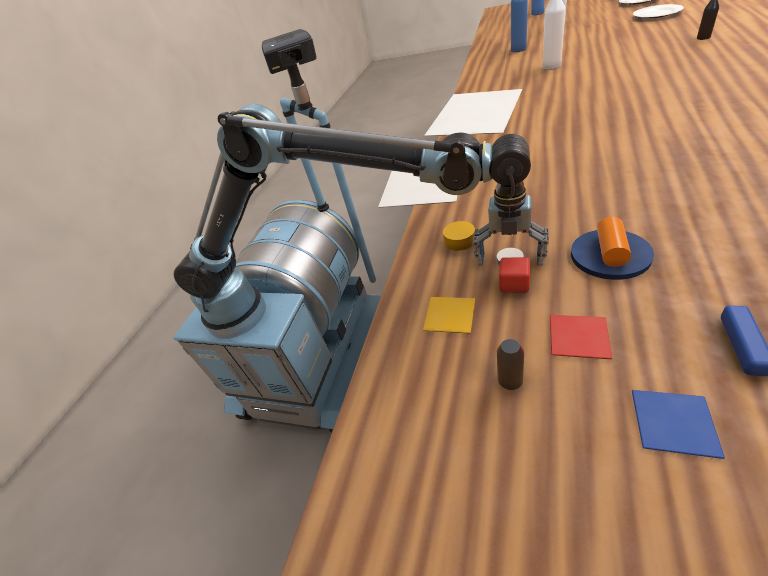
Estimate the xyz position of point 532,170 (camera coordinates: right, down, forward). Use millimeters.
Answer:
(451, -357, 1232)

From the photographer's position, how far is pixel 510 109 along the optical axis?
158.8 centimetres

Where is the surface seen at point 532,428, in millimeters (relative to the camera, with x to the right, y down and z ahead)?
(240, 227, 656)

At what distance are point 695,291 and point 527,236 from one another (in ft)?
1.178

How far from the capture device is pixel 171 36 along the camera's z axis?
2580mm

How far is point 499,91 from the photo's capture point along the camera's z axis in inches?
68.95

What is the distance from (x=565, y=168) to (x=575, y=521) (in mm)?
975

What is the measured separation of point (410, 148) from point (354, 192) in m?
2.351

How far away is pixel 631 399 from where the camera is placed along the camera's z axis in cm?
65.7

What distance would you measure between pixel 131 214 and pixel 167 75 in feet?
3.095

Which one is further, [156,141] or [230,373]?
[156,141]

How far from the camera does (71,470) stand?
177.4cm

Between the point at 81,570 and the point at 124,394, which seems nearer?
the point at 81,570

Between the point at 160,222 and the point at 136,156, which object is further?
the point at 160,222

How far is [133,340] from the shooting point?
7.688 ft

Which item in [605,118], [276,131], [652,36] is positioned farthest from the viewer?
[652,36]

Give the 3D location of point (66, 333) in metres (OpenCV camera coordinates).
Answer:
(-1.585, 0.227, 2.026)

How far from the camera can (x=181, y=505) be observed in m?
1.552

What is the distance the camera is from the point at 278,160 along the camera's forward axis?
2.808 ft

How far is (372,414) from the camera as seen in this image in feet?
2.410

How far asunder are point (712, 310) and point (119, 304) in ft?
8.540

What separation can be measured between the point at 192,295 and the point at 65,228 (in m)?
1.323

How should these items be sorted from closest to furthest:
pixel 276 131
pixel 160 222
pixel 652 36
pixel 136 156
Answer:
pixel 276 131
pixel 652 36
pixel 136 156
pixel 160 222
